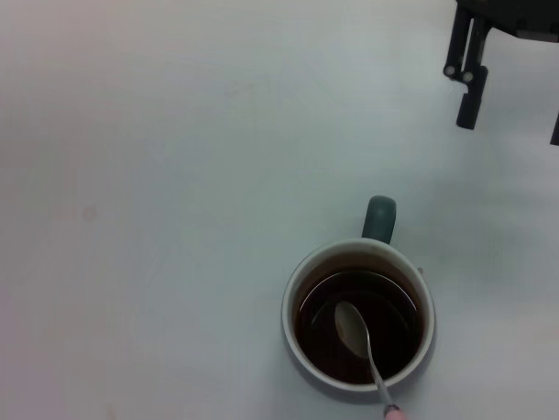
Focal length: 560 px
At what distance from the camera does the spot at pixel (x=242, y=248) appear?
The range from the camera to the spot at pixel (x=242, y=248) is 0.404 m.
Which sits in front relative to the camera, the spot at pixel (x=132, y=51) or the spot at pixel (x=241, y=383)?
For the spot at pixel (x=132, y=51) versus the spot at pixel (x=241, y=383), closer to the camera is the spot at pixel (x=241, y=383).
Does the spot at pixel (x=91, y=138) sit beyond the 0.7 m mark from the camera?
no
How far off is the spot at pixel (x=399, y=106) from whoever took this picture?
The spot at pixel (x=399, y=106) lies at roughly 0.420 m from the camera.
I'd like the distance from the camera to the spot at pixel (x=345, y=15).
The spot at pixel (x=345, y=15) is at a depth of 0.452 m.
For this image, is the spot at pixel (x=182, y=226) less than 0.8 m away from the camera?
yes
